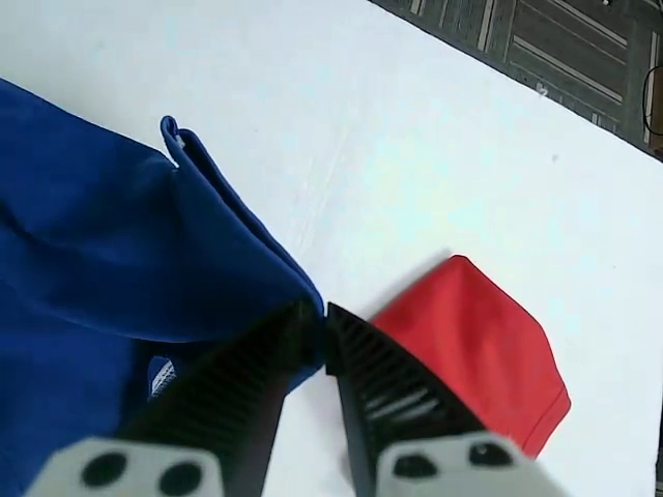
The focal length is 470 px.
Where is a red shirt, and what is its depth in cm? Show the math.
Location: (476, 342)
Endpoints: (412, 284), (563, 419)
Apparent size = √((563 − 412)² + (419 − 284)²) = 203 px
Physical size ≈ 14.9 cm
Distance from the camera = focal length × physical size / apparent size = 470 × 14.9 / 203 = 34.5 cm
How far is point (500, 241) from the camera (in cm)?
40.9
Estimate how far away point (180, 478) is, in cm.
7.2
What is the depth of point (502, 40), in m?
1.448
